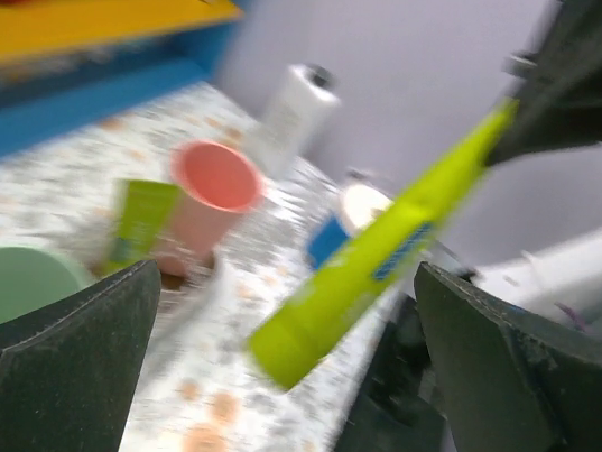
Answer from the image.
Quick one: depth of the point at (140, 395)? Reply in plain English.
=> It's roughly 396 mm from the lens.
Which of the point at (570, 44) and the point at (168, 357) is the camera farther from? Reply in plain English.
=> the point at (168, 357)
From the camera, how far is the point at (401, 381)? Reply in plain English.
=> About 566 mm.
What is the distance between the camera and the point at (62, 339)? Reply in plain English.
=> Close to 86 mm.
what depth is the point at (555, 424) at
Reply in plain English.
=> About 73 mm from the camera.
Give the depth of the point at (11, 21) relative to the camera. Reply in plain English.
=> Somewhere near 403 mm.
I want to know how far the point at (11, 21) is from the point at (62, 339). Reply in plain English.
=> The distance is about 446 mm.
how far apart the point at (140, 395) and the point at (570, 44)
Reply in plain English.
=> My estimate is 407 mm.
